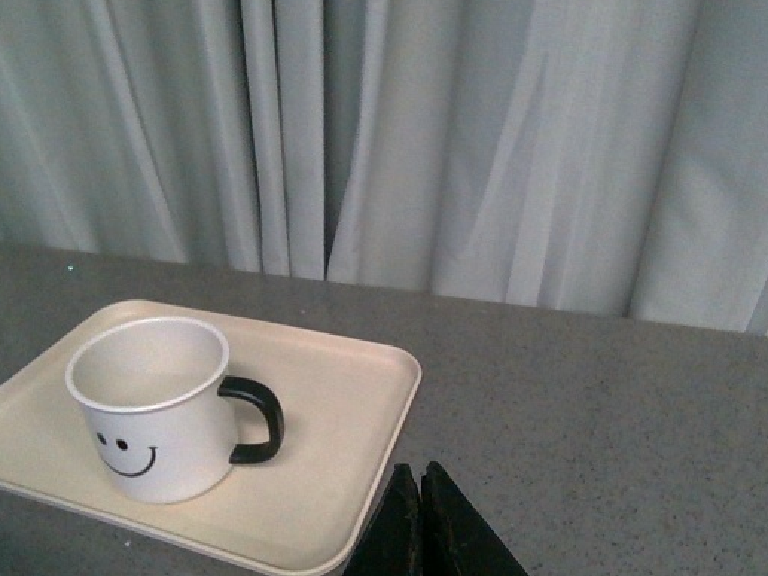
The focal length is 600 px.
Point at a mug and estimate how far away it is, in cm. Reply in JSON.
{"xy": [151, 386], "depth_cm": 40.1}
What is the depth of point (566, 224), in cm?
51.6
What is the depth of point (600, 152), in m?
0.481
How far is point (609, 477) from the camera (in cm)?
39.2
